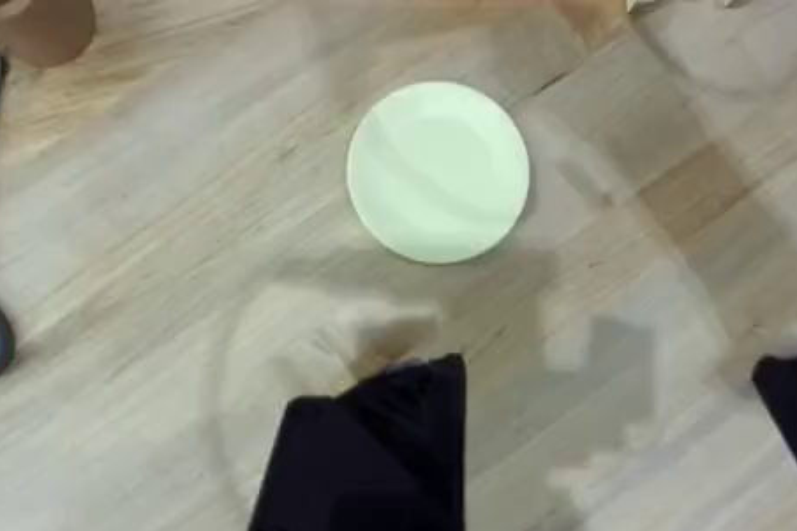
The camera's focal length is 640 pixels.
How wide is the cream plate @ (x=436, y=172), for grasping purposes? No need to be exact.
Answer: Roughly 12 cm.
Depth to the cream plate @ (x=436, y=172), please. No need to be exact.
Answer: Roughly 41 cm from the viewpoint.
